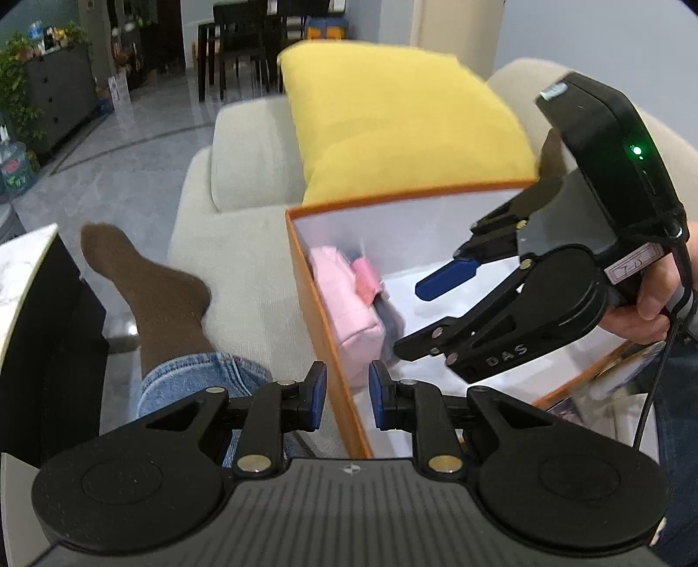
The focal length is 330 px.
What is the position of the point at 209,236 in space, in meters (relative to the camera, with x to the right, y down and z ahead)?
(-0.222, -0.087, 0.470)

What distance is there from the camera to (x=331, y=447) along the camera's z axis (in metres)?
0.279

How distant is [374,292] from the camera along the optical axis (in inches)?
9.90

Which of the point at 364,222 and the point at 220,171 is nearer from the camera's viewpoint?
the point at 364,222

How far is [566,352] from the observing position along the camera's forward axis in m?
0.291

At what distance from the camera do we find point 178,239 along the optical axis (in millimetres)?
469

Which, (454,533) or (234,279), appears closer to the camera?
(454,533)

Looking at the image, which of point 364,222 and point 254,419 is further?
point 364,222

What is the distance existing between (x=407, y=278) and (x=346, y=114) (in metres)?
0.272

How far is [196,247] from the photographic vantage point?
0.453 meters

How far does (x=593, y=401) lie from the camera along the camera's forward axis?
0.245 metres

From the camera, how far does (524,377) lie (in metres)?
0.278

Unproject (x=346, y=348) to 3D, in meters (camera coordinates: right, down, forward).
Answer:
(-0.003, 0.038, 0.221)

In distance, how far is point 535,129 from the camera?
18.12 inches

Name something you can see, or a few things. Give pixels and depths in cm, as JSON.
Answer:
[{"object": "pouch", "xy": [345, 301], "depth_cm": 24.0}, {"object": "beige sofa", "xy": [244, 271], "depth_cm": 42.3}, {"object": "wallet", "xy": [367, 279], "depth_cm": 25.7}]

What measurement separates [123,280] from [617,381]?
0.572 metres

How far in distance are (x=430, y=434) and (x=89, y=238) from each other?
1.742 feet

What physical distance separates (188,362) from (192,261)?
221mm
